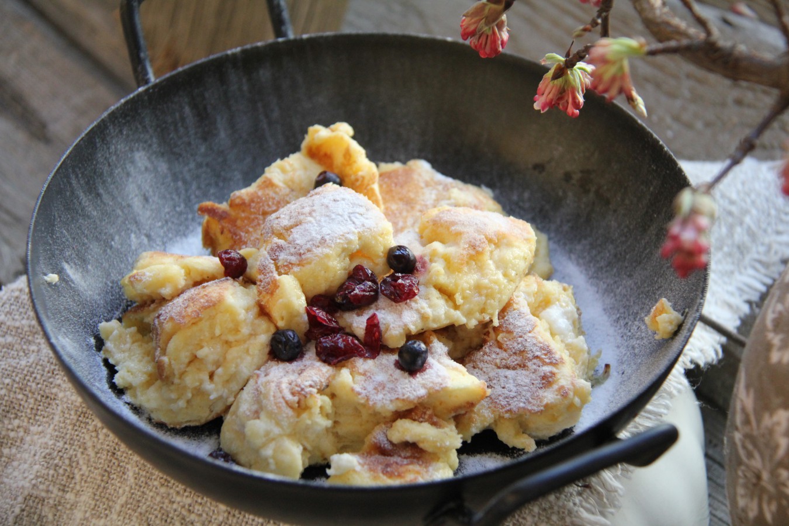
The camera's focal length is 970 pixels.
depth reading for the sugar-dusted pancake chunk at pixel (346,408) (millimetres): 333
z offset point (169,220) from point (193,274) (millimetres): 70
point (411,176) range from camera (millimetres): 431
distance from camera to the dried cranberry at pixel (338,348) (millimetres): 336
